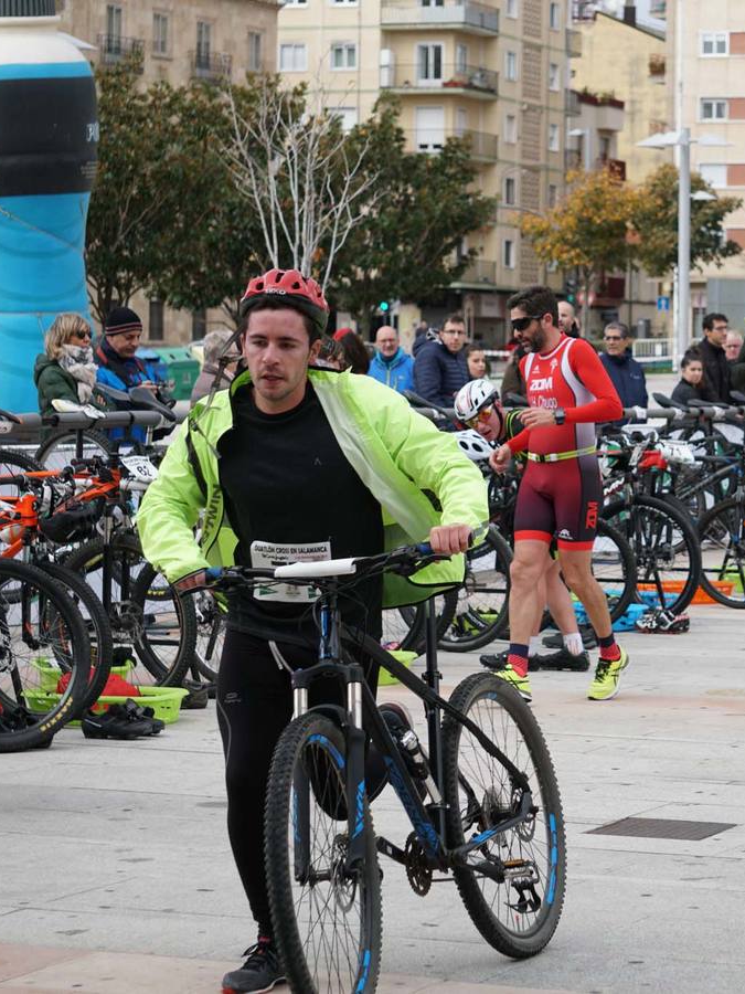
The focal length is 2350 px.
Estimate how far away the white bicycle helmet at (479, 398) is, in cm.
1228.1
